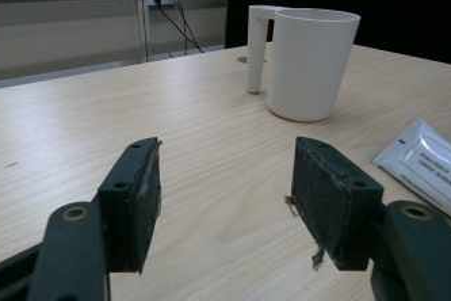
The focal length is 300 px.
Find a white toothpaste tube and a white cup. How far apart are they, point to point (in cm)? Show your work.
White toothpaste tube: at (420, 159), depth ≈ 20.0 cm
White cup: at (314, 33), depth ≈ 24.6 cm
Gap across the image ≈ 11.7 cm
Depth gap = 24.6 - 20.0 = 4.6 cm
Total distance = sqrt(gap across the image^2 + depth gap^2) = sqrt(11.7^2 + 4.6^2) = 12.6 cm
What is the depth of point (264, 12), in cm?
30.1
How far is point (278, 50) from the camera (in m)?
0.276
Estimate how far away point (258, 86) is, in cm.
35.1
